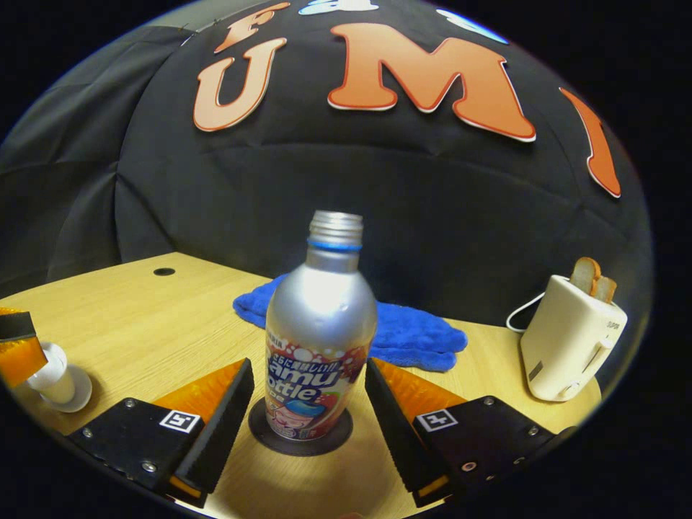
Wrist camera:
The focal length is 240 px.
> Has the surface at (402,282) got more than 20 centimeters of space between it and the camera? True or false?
true
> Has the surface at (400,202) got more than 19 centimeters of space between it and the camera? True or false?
true
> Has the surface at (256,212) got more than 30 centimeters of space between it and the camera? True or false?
true
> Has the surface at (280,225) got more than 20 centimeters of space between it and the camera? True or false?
true
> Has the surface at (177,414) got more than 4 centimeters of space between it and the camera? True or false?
true
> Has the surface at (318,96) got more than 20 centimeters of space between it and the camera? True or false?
true
